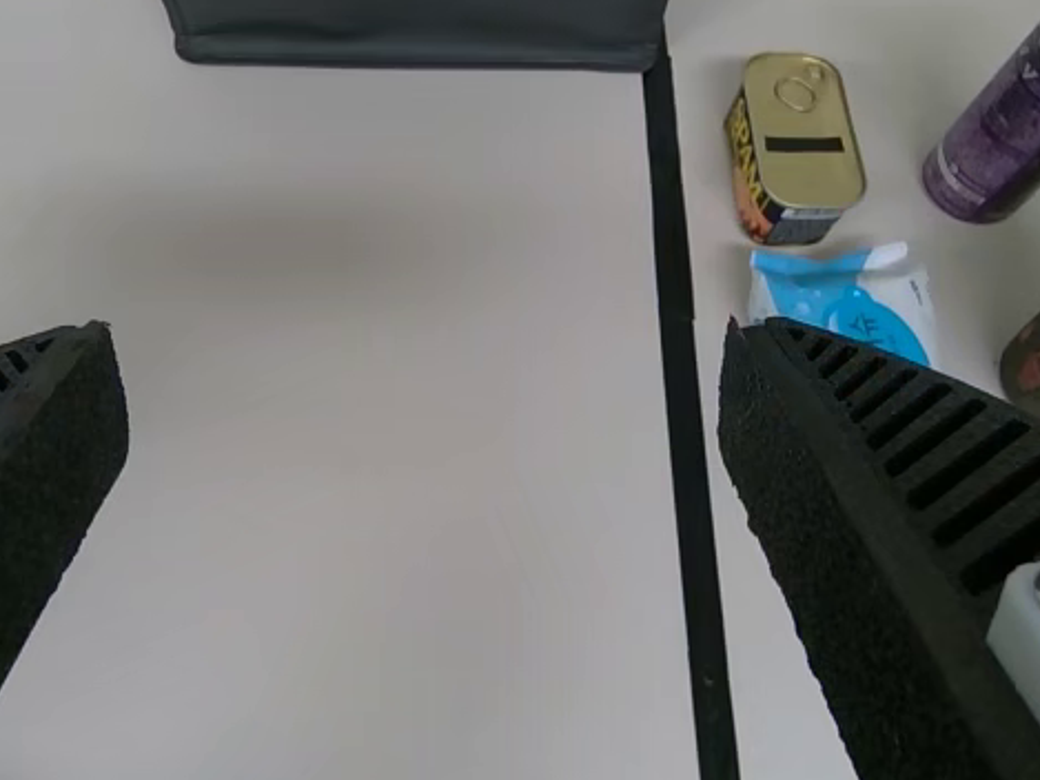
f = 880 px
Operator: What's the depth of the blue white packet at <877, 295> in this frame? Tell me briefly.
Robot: Somewhere near 422 mm.
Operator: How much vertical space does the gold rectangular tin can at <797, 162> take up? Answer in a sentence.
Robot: It's 49 mm tall.
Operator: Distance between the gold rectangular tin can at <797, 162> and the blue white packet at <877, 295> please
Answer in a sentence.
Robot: That's roughly 83 mm.
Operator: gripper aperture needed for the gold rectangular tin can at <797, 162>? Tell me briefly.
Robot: roughly 64 mm
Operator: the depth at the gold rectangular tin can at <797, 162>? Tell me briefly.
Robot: About 459 mm from the camera.
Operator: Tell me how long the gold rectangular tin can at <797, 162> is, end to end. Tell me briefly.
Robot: Around 109 mm long.
